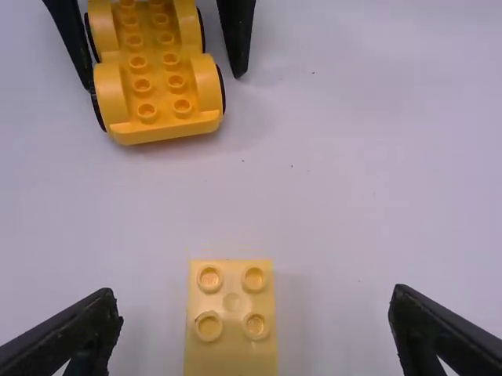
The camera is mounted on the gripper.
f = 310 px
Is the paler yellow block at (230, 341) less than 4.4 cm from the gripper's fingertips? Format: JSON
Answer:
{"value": true}
